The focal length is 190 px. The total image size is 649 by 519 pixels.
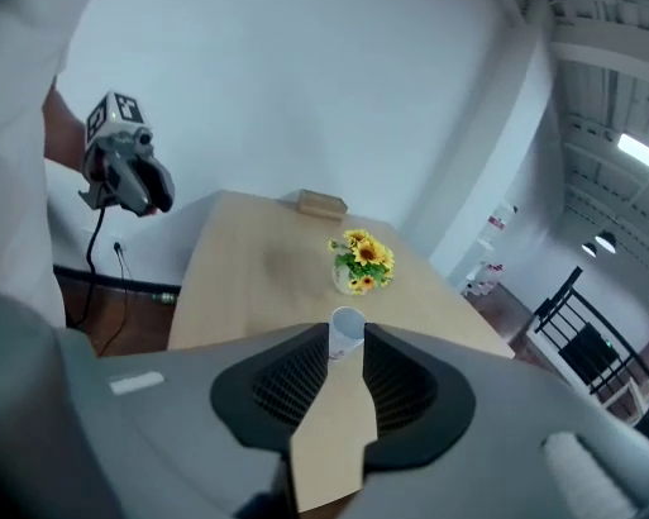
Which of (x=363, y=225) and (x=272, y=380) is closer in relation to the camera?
(x=272, y=380)

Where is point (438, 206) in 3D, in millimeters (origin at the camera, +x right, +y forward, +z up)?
(767, 1119, 341)

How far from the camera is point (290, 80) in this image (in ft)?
1.880

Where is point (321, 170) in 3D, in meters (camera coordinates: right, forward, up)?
(-0.019, 0.876, 0.437)

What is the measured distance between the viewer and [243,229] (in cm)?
63.9

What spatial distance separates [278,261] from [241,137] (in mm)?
567

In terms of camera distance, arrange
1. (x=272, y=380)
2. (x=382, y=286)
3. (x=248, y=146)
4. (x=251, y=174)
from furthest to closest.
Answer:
(x=251, y=174) > (x=248, y=146) > (x=382, y=286) > (x=272, y=380)

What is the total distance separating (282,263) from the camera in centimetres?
57.3

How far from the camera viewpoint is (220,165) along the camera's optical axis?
0.735 metres

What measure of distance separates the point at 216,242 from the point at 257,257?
13.3cm

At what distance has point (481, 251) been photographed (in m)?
1.402

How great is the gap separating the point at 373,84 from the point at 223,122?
0.687 m

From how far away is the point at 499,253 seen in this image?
2105mm

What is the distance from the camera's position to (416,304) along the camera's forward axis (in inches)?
24.07

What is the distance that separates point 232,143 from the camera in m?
0.691

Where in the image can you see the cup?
[346,331]

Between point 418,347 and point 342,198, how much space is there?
1005 millimetres

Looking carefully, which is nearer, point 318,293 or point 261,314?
point 261,314
